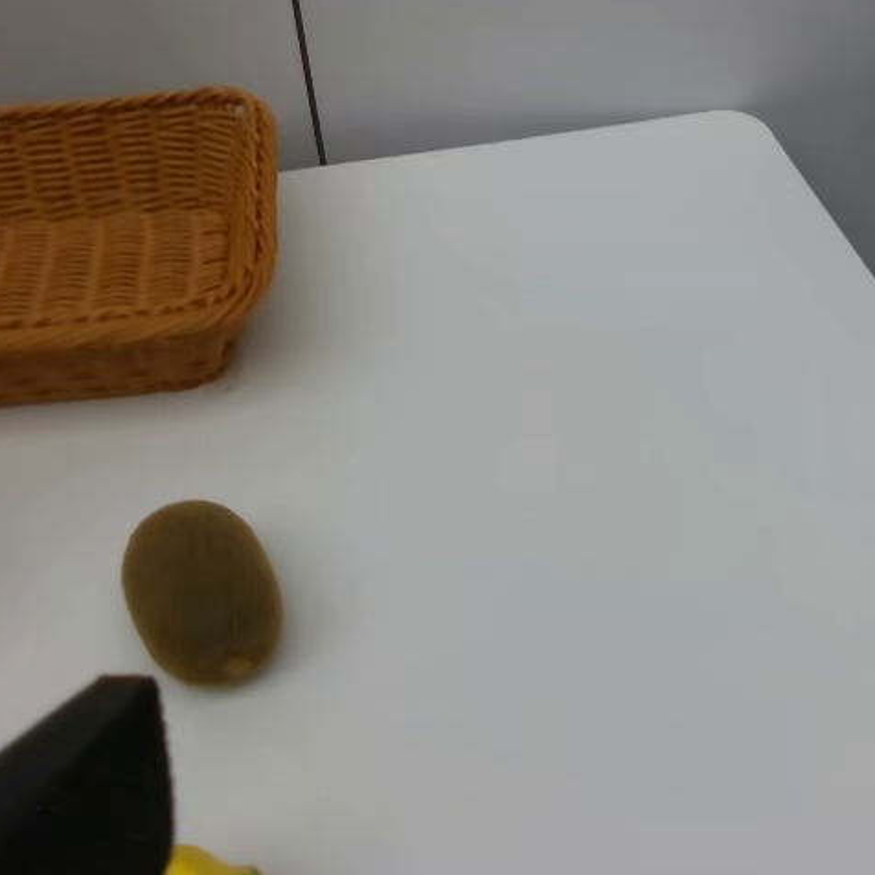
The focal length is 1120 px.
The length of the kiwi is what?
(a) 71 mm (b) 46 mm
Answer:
(a)
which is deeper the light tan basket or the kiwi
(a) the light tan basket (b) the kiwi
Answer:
(a)
